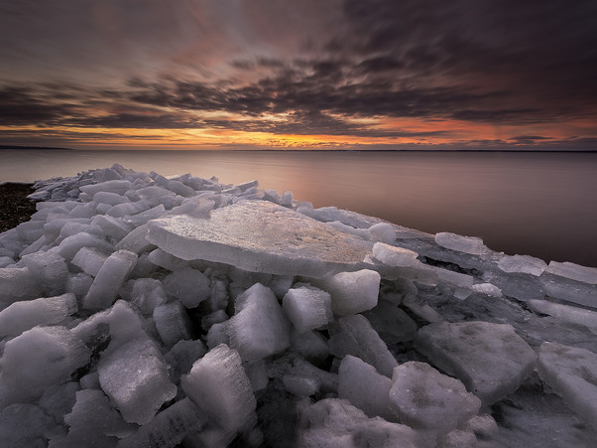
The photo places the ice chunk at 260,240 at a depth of 8 feet.
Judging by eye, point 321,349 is 6 feet from the camera.
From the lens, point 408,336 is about 7 feet away.
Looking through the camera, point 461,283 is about 9 feet away.
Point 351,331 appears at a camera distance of 6 feet.
